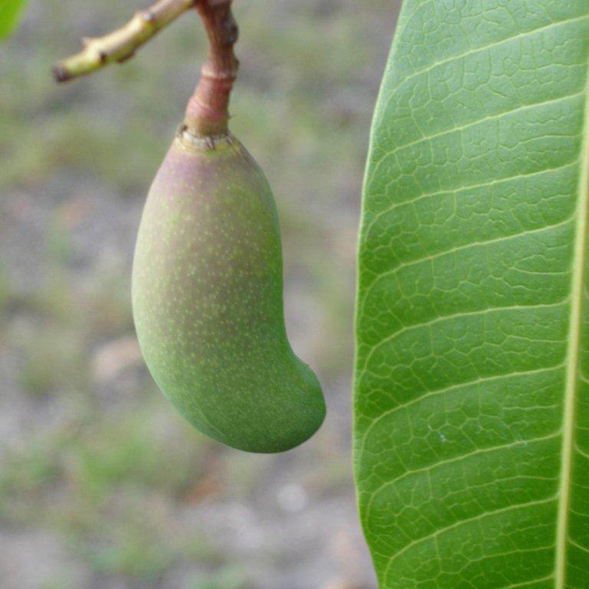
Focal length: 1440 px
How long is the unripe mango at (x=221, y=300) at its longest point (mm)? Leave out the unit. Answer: 48
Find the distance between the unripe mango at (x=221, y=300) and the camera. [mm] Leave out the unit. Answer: 210
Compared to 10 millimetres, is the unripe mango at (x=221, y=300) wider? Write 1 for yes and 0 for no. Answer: 1
